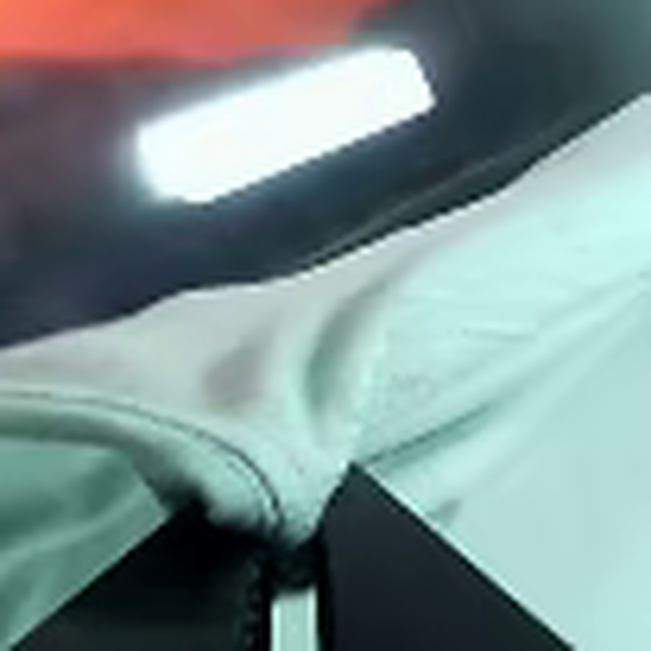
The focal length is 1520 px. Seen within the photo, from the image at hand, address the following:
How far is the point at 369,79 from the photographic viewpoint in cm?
55.1

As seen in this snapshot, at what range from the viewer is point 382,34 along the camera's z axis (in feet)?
1.86

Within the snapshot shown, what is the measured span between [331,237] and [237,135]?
49 mm

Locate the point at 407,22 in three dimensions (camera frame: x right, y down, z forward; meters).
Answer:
(0.032, -0.116, 0.580)

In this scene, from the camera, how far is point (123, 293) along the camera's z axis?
1.417 ft

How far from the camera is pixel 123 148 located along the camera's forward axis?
44.8 cm

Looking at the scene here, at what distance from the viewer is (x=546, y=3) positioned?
0.67 metres

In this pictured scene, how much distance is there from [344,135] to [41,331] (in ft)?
0.54

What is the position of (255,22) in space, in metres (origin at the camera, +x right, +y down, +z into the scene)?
(-0.024, -0.103, 0.511)

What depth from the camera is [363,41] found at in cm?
55.5

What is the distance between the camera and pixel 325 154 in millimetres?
520

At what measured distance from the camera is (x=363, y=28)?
558 mm

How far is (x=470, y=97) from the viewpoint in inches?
23.57

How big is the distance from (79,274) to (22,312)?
2.5 cm

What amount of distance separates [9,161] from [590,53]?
348 mm

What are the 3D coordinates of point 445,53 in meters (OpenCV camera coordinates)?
(0.047, -0.107, 0.593)
